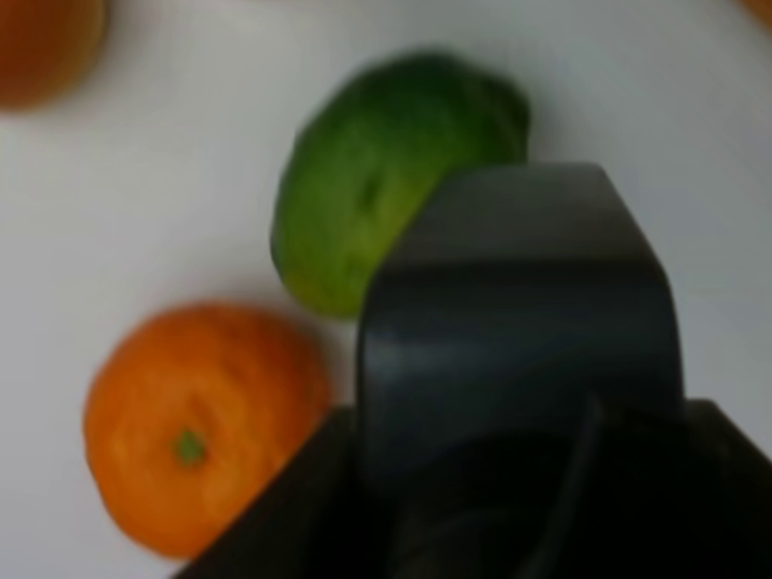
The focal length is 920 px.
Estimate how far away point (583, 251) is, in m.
0.106
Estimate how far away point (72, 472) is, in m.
0.298
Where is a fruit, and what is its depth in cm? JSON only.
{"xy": [424, 117], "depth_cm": 24.2}
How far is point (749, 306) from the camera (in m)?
0.302
